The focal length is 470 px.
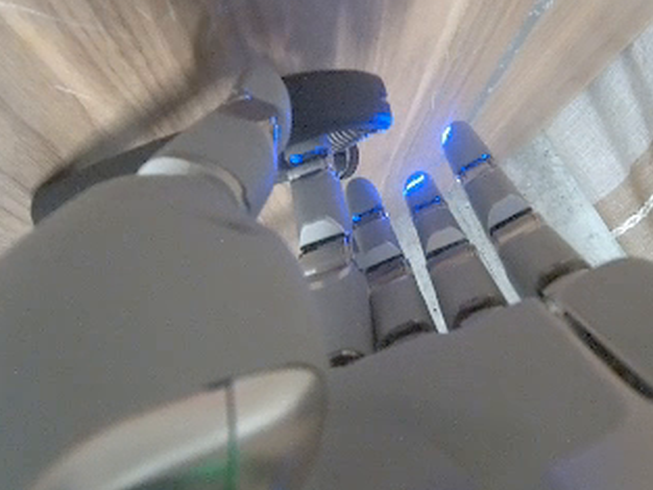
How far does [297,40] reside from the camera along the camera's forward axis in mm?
198

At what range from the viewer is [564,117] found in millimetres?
664

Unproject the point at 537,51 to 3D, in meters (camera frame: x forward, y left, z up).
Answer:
(0.356, -0.174, 0.147)

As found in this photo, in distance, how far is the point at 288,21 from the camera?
0.184m

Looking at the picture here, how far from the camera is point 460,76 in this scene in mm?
320

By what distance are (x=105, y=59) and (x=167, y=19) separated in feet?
0.078

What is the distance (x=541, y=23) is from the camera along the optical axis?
1.005ft

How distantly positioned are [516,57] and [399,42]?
16.0 cm

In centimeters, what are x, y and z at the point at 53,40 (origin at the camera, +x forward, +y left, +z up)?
(14.6, 7.7, 5.5)

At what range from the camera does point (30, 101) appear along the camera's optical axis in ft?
0.537

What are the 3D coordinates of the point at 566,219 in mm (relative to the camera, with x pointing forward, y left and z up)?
(753, -416, 39)

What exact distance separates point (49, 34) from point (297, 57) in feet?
0.313

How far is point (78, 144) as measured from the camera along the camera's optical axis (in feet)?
0.639

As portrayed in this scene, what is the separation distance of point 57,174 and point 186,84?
0.064m

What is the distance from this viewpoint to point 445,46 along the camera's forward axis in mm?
269

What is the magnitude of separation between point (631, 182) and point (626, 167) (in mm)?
22

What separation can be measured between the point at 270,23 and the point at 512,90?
12.58 inches

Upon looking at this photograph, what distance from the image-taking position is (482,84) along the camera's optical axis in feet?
1.188
